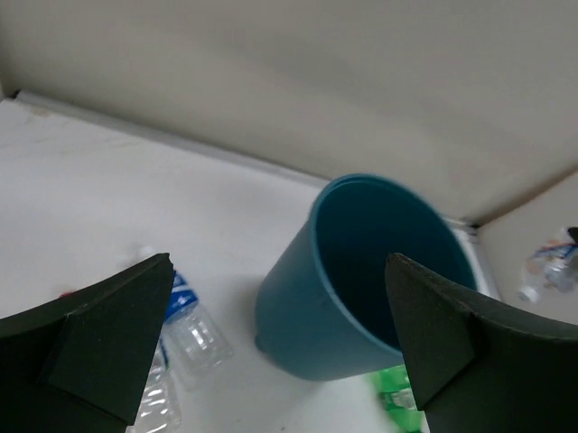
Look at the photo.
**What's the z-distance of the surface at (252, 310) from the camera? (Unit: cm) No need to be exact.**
About 60 cm

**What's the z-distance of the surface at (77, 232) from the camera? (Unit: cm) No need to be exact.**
About 54 cm

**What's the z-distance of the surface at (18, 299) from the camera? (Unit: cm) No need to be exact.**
About 46 cm

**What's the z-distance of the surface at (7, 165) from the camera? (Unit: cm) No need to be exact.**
About 55 cm

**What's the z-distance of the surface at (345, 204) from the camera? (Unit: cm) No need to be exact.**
About 50 cm

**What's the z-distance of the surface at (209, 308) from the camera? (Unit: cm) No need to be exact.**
About 57 cm

